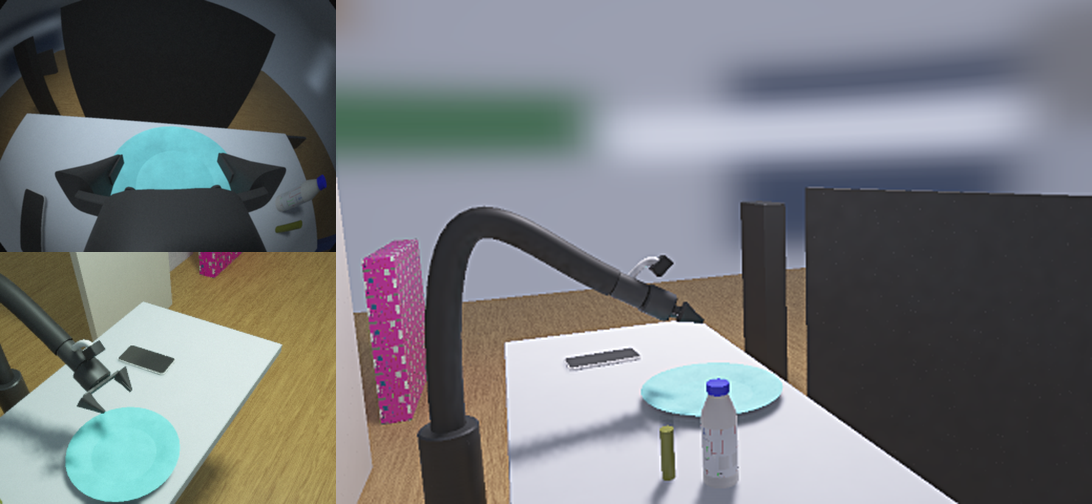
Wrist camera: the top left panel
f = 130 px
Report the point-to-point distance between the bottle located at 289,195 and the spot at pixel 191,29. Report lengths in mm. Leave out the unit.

634

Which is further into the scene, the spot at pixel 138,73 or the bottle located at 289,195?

spot at pixel 138,73

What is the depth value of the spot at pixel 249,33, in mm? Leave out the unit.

389

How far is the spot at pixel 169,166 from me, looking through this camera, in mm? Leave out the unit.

237

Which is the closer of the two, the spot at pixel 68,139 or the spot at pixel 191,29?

spot at pixel 68,139

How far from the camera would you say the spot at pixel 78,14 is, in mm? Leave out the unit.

299

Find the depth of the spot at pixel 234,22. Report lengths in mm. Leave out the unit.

365

